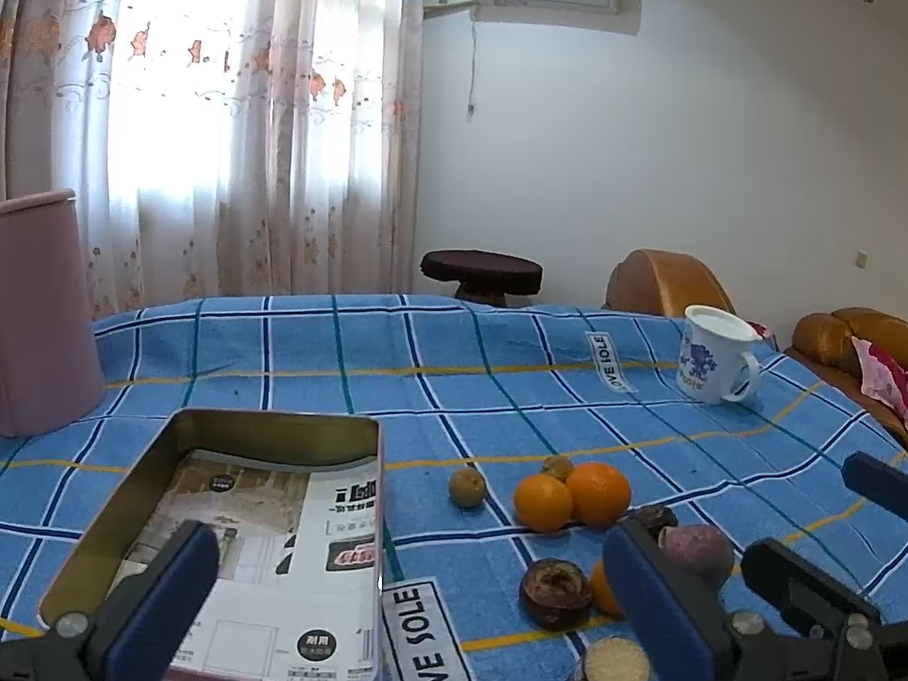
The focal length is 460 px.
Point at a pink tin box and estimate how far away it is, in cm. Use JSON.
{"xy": [241, 557], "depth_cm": 24.0}
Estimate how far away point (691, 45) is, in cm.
165.2
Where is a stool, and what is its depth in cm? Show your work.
Pixel: (479, 269)
Edges: (420, 268), (541, 286)
Size in the image = sqrt((541 - 420)^2 + (286 - 268)^2) = 122 px
True size ≈ 58.9 cm
Depth = focal length * true size / size in the image = 460 * 58.9 / 122 = 222.1 cm
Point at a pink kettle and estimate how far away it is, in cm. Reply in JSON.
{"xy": [14, 314], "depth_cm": 28.3}
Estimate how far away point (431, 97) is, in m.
2.28
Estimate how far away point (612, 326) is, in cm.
53.9
